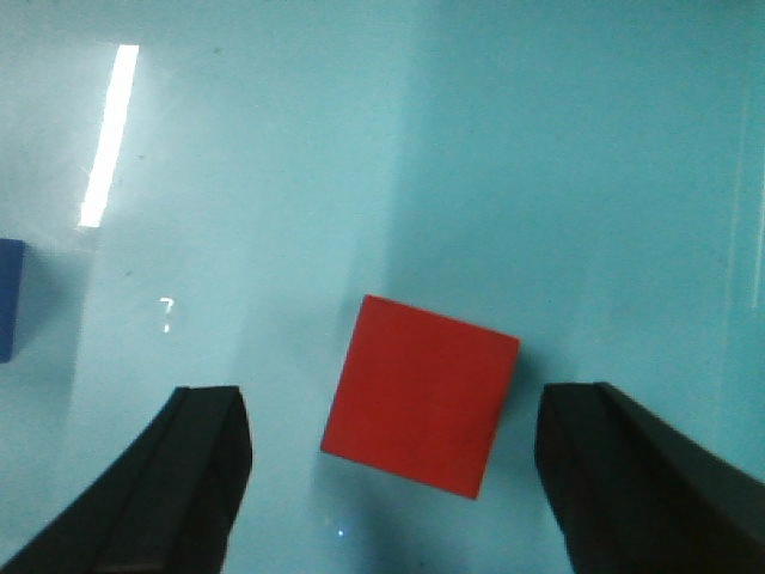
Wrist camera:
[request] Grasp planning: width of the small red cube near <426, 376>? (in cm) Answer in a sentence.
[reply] The breadth of the small red cube near <426, 376> is about 3.7 cm.
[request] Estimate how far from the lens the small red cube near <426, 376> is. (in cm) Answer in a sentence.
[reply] Looking through the camera, the small red cube near <426, 376> is about 13.6 cm away.
